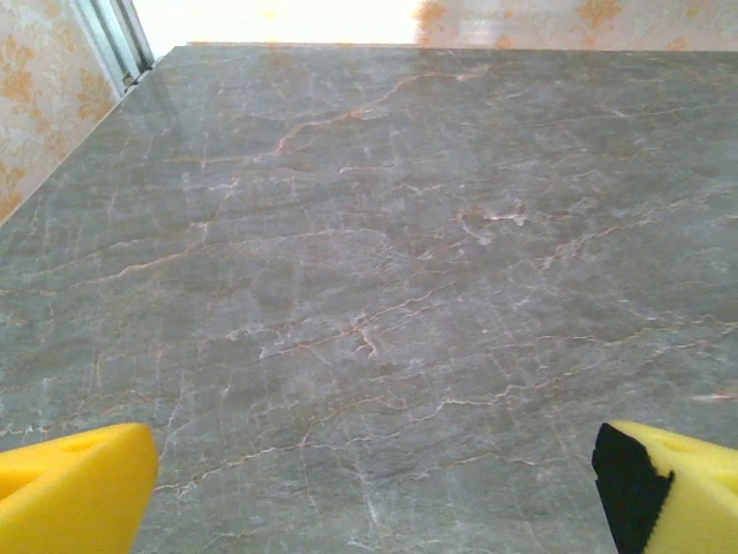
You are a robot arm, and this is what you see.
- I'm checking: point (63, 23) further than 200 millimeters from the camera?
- Yes
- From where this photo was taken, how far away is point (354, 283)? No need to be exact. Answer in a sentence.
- From where the picture was taken, point (354, 283) is about 221 millimeters away.
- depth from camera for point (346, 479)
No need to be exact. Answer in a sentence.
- The camera sees point (346, 479) at a depth of 161 millimeters.
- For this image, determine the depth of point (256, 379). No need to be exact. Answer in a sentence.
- The range from the camera to point (256, 379) is 190 millimeters.
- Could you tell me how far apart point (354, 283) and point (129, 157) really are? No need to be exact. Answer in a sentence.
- The distance of point (354, 283) from point (129, 157) is about 193 millimeters.
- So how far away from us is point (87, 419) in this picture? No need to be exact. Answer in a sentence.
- Measured from the camera, point (87, 419) is 182 millimeters away.
